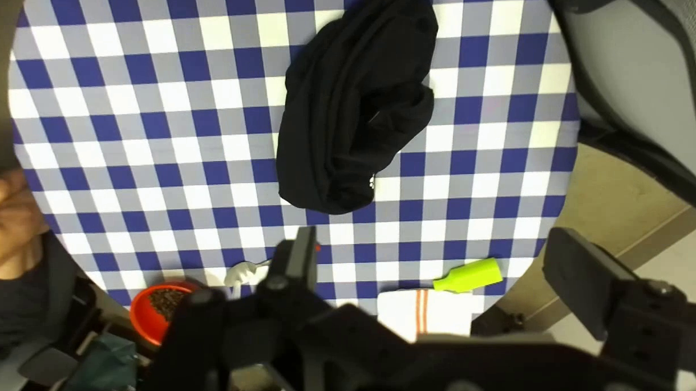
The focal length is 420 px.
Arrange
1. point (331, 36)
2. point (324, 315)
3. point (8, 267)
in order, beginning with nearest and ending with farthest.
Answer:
point (324, 315)
point (331, 36)
point (8, 267)

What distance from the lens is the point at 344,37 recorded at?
0.516m

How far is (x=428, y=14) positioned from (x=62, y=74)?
539 mm

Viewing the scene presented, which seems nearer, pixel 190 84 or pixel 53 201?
pixel 190 84

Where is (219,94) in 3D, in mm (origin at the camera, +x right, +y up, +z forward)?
(-196, 154, 640)

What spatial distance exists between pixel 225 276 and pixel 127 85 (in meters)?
0.375

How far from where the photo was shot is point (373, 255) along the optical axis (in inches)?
30.63

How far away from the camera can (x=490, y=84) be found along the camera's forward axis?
2.082 feet

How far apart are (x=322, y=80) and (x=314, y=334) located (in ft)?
1.575

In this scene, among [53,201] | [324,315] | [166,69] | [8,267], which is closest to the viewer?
[324,315]

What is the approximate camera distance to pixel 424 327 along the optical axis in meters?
0.831

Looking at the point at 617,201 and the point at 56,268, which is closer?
the point at 56,268

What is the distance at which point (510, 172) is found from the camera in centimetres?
70.4

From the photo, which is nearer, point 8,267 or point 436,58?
point 436,58

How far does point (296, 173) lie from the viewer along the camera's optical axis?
60.8 centimetres

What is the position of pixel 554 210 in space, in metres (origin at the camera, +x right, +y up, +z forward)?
(0.367, -0.026, 0.739)

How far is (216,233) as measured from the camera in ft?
2.480

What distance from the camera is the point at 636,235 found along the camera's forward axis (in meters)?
1.811

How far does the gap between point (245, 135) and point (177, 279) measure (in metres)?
0.333

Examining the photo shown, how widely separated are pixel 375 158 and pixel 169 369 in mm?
512

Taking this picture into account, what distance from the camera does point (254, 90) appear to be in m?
0.638

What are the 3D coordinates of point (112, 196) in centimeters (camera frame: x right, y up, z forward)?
(-40.5, -0.2, 72.4)

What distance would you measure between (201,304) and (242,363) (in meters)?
0.023
